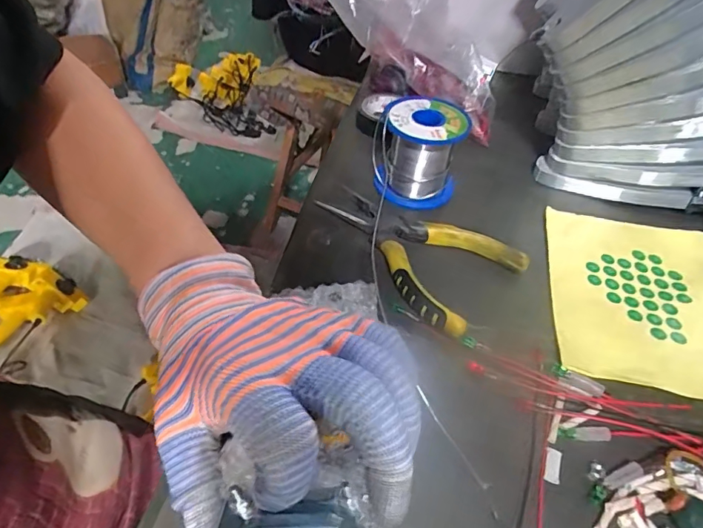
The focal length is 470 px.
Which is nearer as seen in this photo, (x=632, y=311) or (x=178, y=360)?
(x=178, y=360)

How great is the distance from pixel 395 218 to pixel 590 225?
161 mm

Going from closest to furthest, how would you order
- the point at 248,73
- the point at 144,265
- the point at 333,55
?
the point at 144,265 < the point at 333,55 < the point at 248,73

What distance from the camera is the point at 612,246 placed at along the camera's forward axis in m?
0.353

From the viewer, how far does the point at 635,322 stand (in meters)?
0.307

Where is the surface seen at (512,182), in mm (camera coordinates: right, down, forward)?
(142, -72, 412)

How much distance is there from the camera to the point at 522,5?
0.521 meters

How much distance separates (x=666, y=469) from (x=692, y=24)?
0.876 ft

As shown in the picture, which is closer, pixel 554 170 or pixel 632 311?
pixel 632 311

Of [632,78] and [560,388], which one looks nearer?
[560,388]

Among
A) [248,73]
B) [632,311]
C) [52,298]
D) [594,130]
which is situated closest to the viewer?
[632,311]

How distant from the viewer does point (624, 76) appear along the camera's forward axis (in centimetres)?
32.9

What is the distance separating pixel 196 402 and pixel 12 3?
0.248 m

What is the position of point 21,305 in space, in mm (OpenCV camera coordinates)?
(-801, 100, 1131)

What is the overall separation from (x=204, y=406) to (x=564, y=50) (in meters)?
0.329

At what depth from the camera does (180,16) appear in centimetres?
202.5

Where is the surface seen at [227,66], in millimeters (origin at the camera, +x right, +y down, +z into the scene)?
(-535, -854, 2014)

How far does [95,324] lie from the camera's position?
3.848 feet

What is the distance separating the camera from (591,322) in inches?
11.96

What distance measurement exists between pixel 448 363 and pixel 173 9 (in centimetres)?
225.2

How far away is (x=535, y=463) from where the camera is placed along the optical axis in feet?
0.767

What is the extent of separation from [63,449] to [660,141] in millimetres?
487

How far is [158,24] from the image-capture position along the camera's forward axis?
203.3 cm
